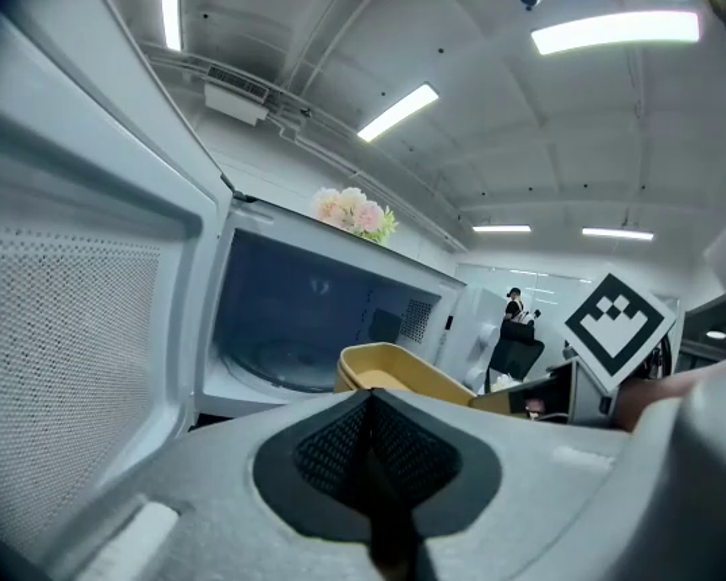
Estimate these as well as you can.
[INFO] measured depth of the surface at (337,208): 29 centimeters
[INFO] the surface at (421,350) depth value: 31 centimeters
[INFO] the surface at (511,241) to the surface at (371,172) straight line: 383 centimeters
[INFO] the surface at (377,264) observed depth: 24 centimeters
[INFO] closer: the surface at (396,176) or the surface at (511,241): the surface at (396,176)
